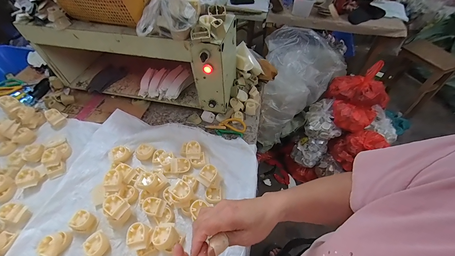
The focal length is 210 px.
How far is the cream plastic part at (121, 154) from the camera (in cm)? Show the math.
Edge pixels: (109, 154), (131, 154)
Actual size across the line of sight ≈ 7.7 cm
Size in pixels = 131 - 109 = 22 px
Depth = focal length * actual size / size in pixels = 210 * 7.7 / 22 = 73.5 cm
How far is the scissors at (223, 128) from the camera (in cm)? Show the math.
Edge pixels: (205, 126), (246, 129)
Actual size across the line of sight ≈ 15.6 cm
Size in pixels = sqrt((246 - 205)^2 + (129 - 126)^2) = 41 px
Depth = focal length * actual size / size in pixels = 210 * 15.6 / 41 = 79.9 cm
